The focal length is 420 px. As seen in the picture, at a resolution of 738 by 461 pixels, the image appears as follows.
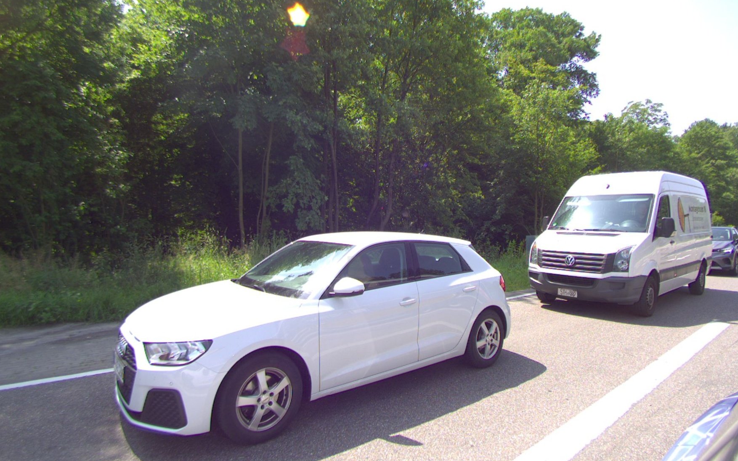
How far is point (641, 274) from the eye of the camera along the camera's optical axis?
6.82 m

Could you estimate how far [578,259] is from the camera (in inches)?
278

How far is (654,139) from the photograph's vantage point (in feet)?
153

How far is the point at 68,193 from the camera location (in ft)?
32.6

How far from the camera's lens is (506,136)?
34.4 metres

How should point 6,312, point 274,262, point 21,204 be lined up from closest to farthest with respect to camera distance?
point 274,262
point 6,312
point 21,204

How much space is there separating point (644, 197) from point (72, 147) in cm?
1353

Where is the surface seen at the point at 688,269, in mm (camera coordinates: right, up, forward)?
(6223, -733, 8220)

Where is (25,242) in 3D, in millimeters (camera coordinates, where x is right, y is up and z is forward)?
(-8207, -275, 9898)

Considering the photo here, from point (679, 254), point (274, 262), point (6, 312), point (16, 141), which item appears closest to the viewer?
point (274, 262)

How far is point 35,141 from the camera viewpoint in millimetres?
8883

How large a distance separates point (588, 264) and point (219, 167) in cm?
1400

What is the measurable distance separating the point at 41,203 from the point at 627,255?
41.6 ft

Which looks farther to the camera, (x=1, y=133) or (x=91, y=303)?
(x=1, y=133)

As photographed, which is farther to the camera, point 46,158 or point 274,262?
point 46,158

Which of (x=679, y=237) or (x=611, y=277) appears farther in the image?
(x=679, y=237)

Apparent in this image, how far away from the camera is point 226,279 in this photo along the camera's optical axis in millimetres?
4039

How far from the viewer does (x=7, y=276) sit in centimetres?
743

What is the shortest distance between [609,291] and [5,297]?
30.8 feet

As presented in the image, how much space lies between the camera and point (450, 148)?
65.9 ft

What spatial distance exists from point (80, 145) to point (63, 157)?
3.42 feet

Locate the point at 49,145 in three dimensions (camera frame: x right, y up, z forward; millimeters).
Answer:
(-7470, 1906, 9651)

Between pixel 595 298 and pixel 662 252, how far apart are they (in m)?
1.41
